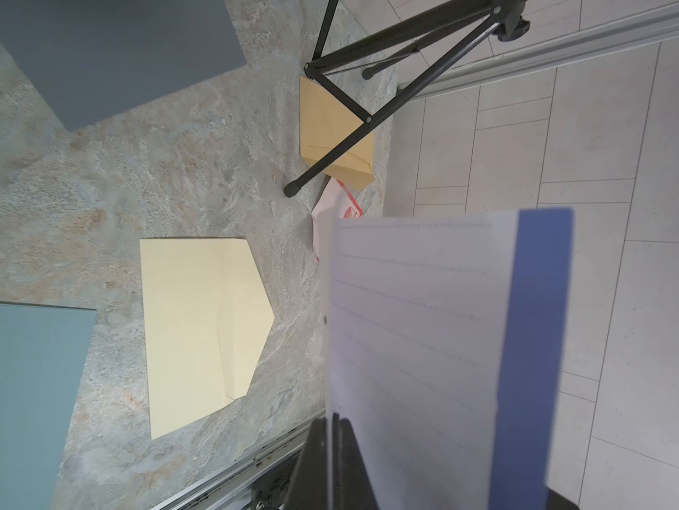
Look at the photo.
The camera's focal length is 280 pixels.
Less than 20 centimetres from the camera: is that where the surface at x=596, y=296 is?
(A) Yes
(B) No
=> (B) No
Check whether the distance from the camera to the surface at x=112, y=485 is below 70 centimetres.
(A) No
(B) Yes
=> (B) Yes
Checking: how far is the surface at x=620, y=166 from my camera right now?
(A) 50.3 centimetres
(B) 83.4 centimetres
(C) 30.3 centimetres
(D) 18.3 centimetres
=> (A) 50.3 centimetres
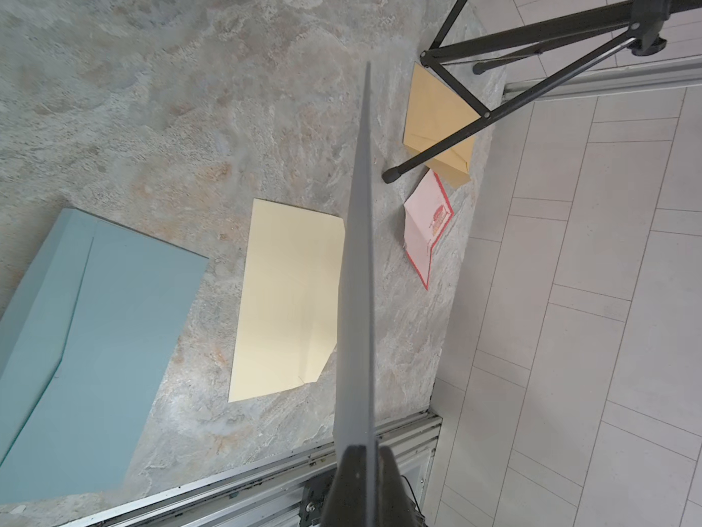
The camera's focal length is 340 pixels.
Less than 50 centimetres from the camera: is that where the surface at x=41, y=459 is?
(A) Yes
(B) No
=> (A) Yes
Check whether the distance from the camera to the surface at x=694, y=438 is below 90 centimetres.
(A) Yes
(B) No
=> (A) Yes
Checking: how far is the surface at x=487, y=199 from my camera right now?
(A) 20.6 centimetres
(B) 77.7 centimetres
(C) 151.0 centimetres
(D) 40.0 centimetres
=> (B) 77.7 centimetres
